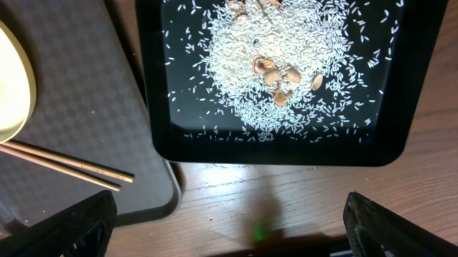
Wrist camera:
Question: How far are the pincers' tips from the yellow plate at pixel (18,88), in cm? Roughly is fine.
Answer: Around 33 cm.

